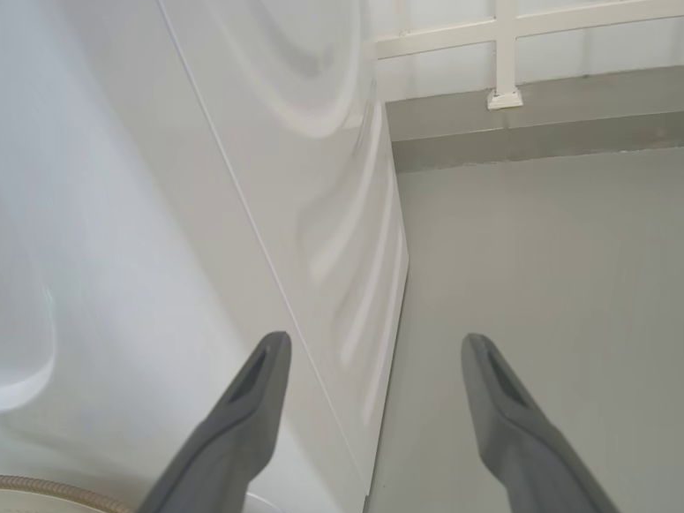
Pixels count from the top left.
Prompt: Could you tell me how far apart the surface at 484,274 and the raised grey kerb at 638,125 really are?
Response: The vector from the surface at 484,274 to the raised grey kerb at 638,125 has a length of 47.2 cm.

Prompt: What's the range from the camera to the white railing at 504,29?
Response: Looking through the camera, the white railing at 504,29 is about 92.7 cm away.

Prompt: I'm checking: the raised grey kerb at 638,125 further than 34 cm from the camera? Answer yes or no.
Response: yes

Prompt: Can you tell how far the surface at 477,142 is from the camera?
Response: Along the camera's viewing axis, the surface at 477,142 is 94.3 cm out.

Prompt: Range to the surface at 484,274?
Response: Seen from the camera, the surface at 484,274 lies at a depth of 68.4 cm.

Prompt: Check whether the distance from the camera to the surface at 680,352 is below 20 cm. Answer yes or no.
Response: no

